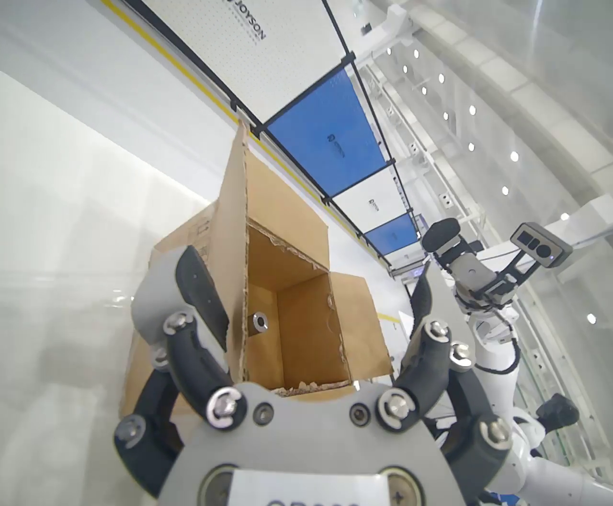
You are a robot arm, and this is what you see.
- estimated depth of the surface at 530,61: 349.9cm
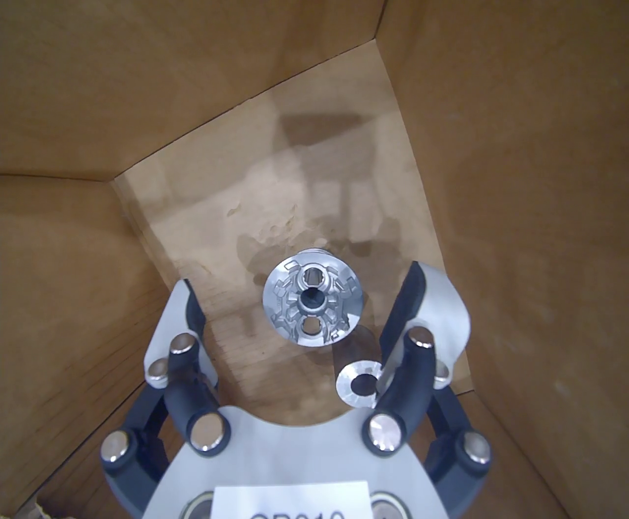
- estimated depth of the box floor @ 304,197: 17.6cm
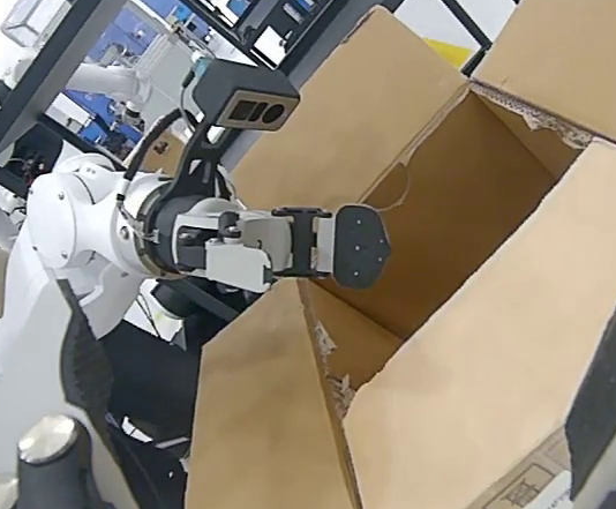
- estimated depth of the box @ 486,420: 26.0cm
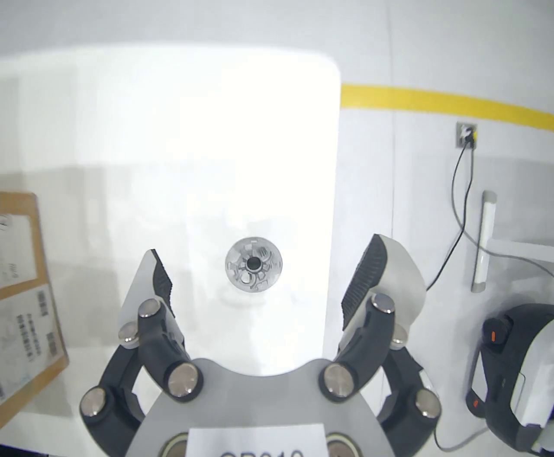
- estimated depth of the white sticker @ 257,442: 4.5cm
